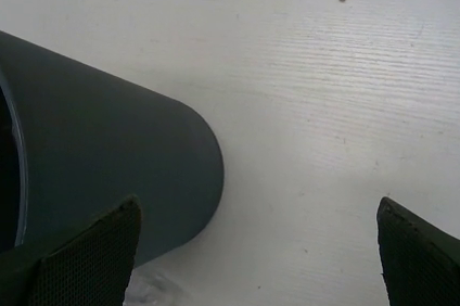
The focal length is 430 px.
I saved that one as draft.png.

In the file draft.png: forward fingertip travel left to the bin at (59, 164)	4 centimetres
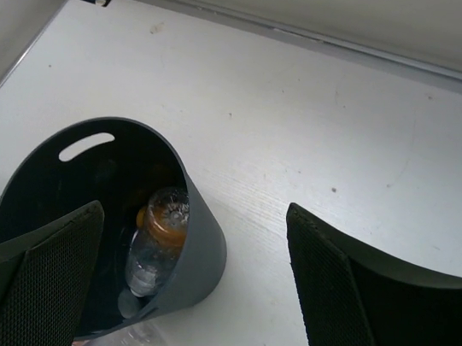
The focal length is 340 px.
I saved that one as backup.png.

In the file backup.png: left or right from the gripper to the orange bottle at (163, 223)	left
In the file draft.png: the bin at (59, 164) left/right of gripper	left
